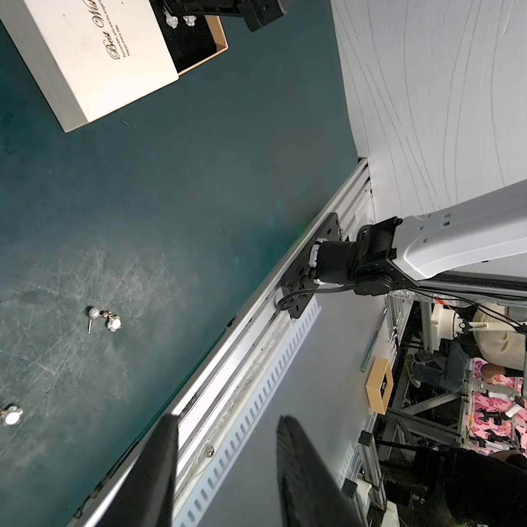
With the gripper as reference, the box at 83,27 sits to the left.
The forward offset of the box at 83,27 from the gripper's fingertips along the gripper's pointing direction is 17.6cm.
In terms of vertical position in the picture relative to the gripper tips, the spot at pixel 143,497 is further down.
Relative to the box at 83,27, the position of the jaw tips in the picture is lower.
